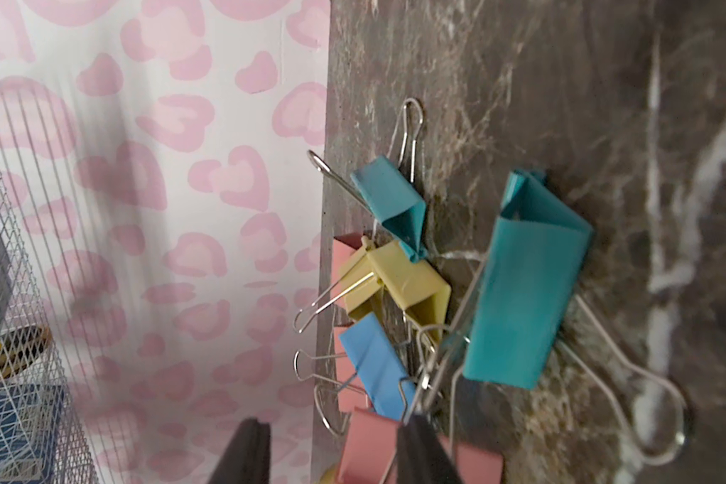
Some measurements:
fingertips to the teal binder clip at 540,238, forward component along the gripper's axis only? 2.9 centimetres.
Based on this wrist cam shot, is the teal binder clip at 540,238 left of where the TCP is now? No.
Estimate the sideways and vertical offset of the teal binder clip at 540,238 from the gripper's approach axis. 4.8 centimetres right / 2.7 centimetres up.
